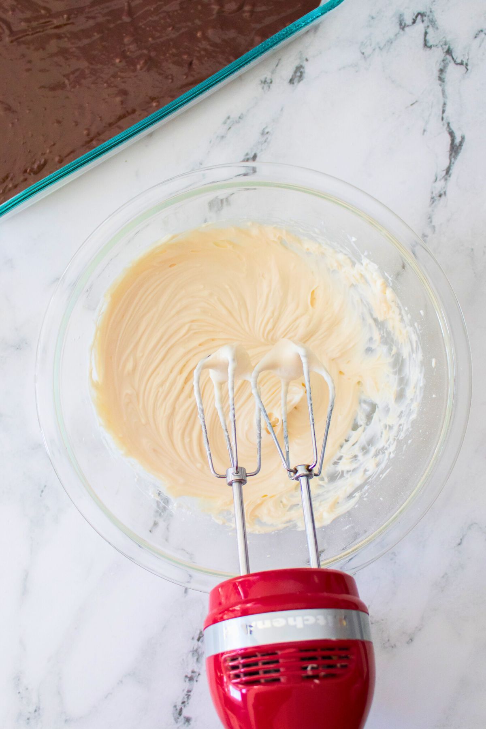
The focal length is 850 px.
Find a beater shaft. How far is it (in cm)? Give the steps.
Pixel: (308, 515)
Edge pixels: (301, 466), (315, 566)
Span in the image = √((315 − 301)² + (566 − 466)²) = 101 px
Real span ≈ 5.0 cm
Distance from the camera = focal length × real span ÷ span in the image = 850 × 5.0 ÷ 101 = 42.1 cm
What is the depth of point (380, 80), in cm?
54.9
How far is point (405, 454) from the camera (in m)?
0.510
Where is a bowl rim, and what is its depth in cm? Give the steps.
Pixel: (224, 182)
Edge pixels: (35, 375), (466, 337)
Span in the image = √((466 − 35)² + (375 − 337)²) = 433 px
Real span ≈ 25.6 cm
Distance from the camera = focal length × real span ÷ span in the image = 850 × 25.6 ÷ 433 = 50.3 cm
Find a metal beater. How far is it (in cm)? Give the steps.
Pixel: (297, 471)
Edge pixels: (264, 357), (312, 565)
Span in the image = √((312 − 264)² + (565 − 357)²) = 213 px
Real span ≈ 11.6 cm
Distance from the camera = focal length × real span ÷ span in the image = 850 × 11.6 ÷ 213 = 46.3 cm
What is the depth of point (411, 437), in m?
0.510
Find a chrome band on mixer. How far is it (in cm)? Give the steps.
Pixel: (286, 628)
Edge pixels: (204, 636), (369, 621)
Span in the image = √((369 − 204)² + (636 − 621)²) = 166 px
Real span ≈ 7.7 cm
Distance from the camera = focal length × real span ÷ span in the image = 850 × 7.7 ÷ 166 = 39.4 cm
